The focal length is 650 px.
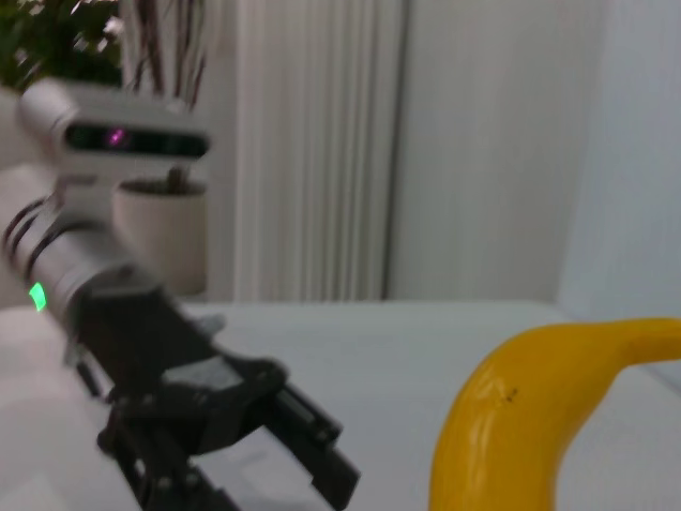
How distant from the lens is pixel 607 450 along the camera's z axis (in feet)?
1.437

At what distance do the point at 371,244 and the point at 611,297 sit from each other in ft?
4.421

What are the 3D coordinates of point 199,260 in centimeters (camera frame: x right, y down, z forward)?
(-42.0, 1.6, 194.3)

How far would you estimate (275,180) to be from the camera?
1.817m

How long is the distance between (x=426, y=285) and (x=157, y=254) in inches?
30.84

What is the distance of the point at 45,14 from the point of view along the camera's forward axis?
1.959m

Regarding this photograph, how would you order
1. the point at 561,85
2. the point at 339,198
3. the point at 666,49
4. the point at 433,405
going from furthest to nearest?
1. the point at 339,198
2. the point at 561,85
3. the point at 666,49
4. the point at 433,405

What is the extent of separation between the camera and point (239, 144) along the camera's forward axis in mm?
1746

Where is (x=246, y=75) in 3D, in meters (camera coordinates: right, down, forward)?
(-0.244, -0.470, 1.704)

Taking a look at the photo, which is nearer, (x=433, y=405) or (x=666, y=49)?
(x=433, y=405)

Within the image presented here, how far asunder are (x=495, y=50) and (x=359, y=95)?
1.797 ft

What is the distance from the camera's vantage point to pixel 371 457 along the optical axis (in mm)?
410

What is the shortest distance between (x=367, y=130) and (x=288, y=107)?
23.8cm

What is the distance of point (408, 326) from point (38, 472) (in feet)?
1.126

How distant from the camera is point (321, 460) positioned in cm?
28.4

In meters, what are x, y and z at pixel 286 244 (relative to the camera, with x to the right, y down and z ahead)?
(-0.158, -0.031, 1.888)

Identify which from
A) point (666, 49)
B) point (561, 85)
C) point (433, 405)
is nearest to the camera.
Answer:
point (433, 405)

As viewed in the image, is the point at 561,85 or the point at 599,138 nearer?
the point at 599,138

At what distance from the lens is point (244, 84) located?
1708 mm

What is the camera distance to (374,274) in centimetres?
201.3

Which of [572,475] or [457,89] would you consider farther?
[457,89]

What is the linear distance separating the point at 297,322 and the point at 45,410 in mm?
231

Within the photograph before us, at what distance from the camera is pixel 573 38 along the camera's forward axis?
3.494 ft
